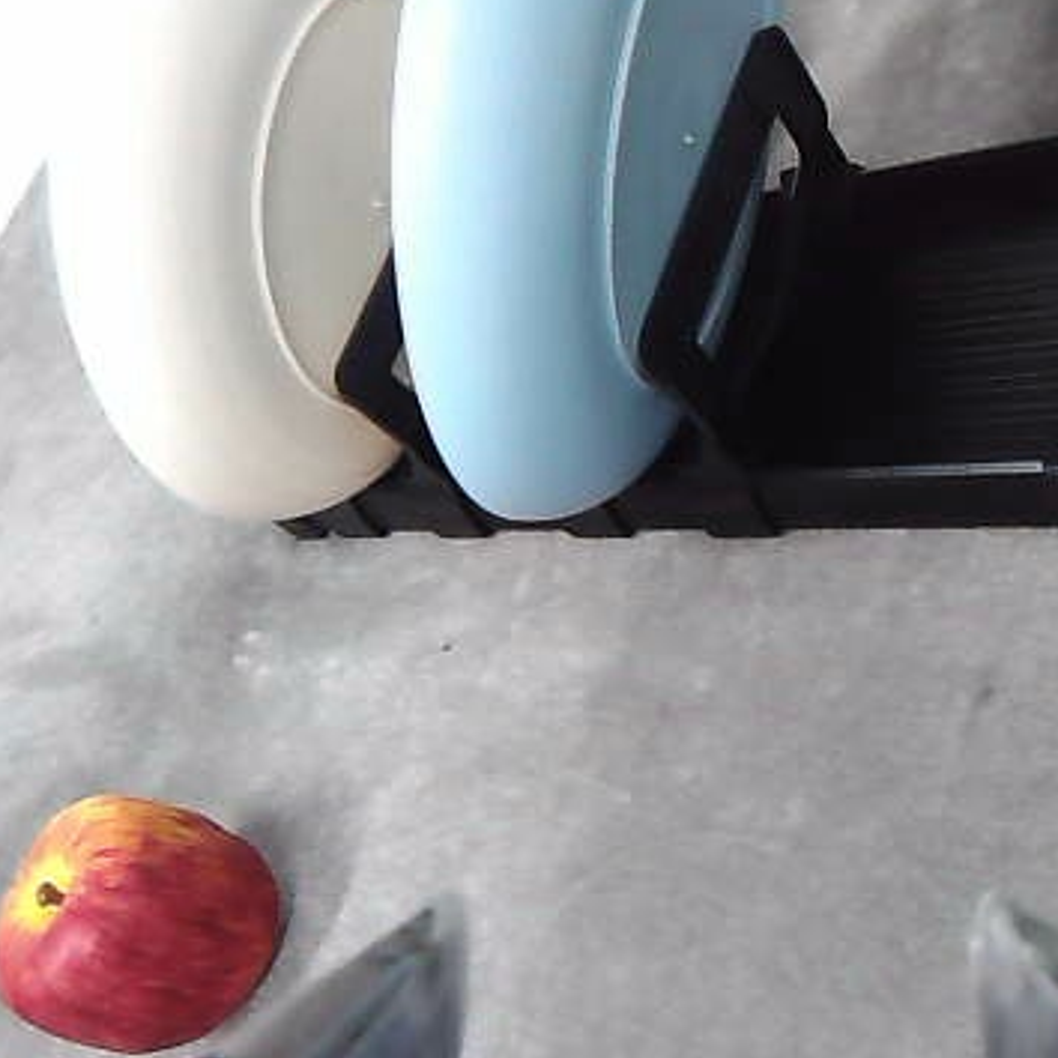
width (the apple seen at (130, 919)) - 0.074 m
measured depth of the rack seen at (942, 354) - 0.370 m
